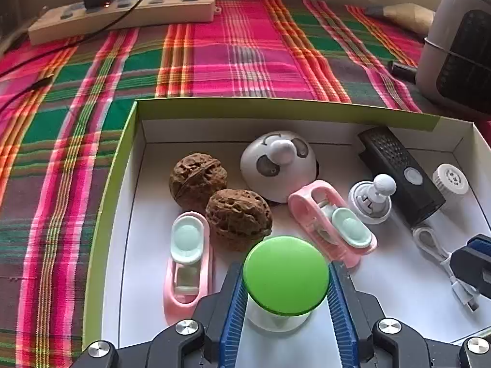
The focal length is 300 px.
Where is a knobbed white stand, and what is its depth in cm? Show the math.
Location: (371, 197)
Endpoints: (367, 181), (382, 222)
Apparent size = √((382 − 367)² + (222 − 181)²) = 44 px
Physical size ≈ 2.4 cm
Distance = focal length × physical size ÷ apparent size = 300 × 2.4 ÷ 44 = 16.4 cm
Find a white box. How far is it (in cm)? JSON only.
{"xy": [131, 165], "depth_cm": 14.6}
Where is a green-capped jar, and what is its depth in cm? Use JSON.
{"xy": [286, 276], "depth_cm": 10.8}
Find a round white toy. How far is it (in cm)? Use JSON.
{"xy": [279, 165], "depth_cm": 15.7}
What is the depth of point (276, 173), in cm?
15.5
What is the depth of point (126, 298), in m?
0.12
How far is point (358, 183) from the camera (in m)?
0.17
